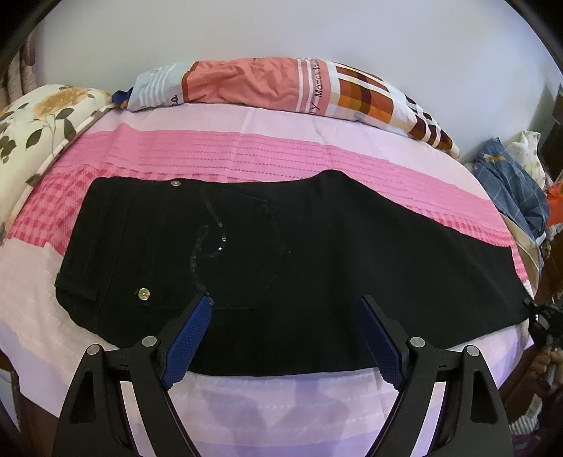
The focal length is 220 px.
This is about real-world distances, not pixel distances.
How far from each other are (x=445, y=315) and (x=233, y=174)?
32.5cm

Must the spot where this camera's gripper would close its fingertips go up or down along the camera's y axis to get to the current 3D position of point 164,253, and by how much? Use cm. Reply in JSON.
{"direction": "up", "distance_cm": 2.2}

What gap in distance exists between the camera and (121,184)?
0.168 m

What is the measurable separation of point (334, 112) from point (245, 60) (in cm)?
26.6

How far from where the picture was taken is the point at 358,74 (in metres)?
0.417

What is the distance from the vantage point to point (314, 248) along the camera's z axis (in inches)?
8.15

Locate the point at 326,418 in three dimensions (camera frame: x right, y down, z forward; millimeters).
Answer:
(35, 141, 124)

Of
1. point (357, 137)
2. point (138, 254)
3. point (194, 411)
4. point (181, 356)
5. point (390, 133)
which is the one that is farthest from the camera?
point (390, 133)

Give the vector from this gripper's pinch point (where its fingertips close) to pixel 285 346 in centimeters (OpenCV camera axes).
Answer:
(0.3, 4.8, 2.1)

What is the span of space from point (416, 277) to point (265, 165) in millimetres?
249

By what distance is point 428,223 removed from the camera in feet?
0.909

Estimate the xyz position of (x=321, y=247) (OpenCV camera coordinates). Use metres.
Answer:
(0.038, 0.009, 0.209)

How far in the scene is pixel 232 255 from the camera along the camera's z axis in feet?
0.584

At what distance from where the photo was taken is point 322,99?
0.418m

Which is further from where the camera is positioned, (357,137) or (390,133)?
(390,133)

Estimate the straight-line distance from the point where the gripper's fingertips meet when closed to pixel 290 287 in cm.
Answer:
5.0

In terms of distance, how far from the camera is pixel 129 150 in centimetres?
27.0

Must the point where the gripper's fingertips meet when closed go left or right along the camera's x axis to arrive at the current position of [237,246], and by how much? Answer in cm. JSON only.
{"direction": "left", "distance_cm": 3.8}

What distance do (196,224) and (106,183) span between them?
0.115 metres

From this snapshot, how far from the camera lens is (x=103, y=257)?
137 millimetres

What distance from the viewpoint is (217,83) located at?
39.1 centimetres

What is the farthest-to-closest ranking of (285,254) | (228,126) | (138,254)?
(228,126) > (285,254) > (138,254)

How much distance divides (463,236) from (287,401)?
38.6 cm

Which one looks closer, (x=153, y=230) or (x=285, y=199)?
(x=153, y=230)

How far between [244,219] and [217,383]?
14.4 centimetres

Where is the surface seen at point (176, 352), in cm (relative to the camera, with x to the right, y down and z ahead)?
(-3.7, 4.0, 6.2)

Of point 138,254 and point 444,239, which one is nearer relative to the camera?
point 138,254
